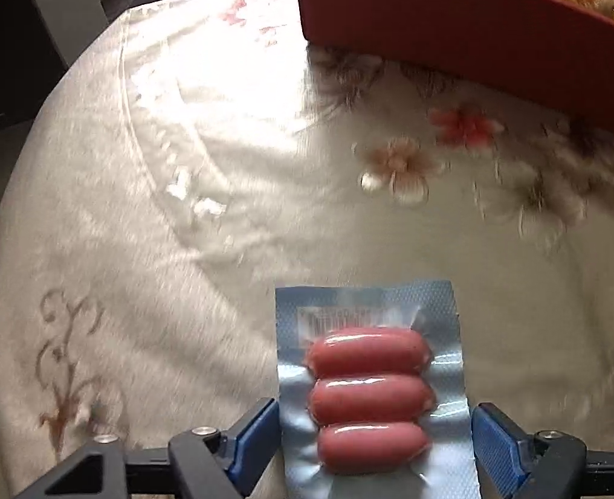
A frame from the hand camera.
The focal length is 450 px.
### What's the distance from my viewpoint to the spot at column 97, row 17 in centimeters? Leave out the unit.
46.0

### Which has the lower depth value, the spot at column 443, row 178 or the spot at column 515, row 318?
spot at column 515, row 318

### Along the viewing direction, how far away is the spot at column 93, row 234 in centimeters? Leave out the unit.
20.2

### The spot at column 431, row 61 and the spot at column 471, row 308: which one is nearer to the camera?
spot at column 471, row 308

